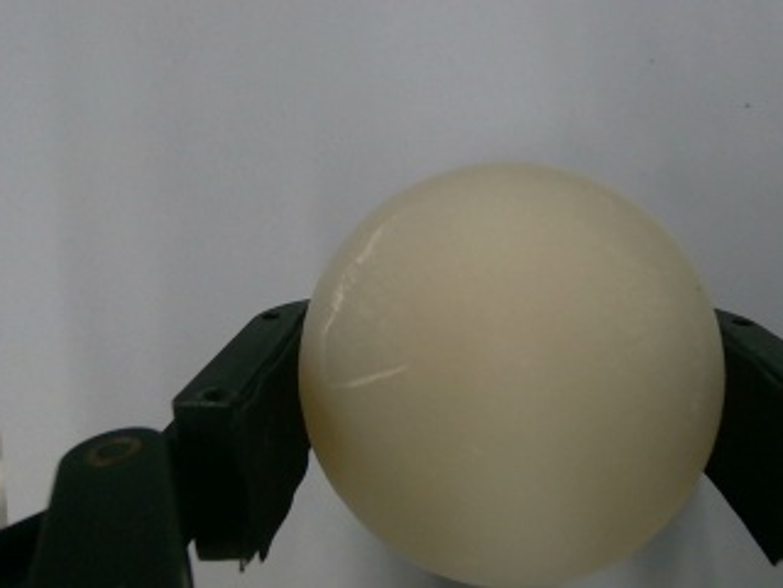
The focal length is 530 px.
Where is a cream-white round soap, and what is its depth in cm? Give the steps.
Location: (512, 349)
Opposite edges: (302, 374), (723, 374)
Span in pixels = 723 - 302 = 421 px
Real span ≈ 5.8 cm
Distance = focal length · real span / span in pixels = 530 · 5.8 / 421 = 7.3 cm
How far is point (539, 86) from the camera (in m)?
0.116
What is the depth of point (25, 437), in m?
0.121
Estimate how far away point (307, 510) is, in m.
0.114
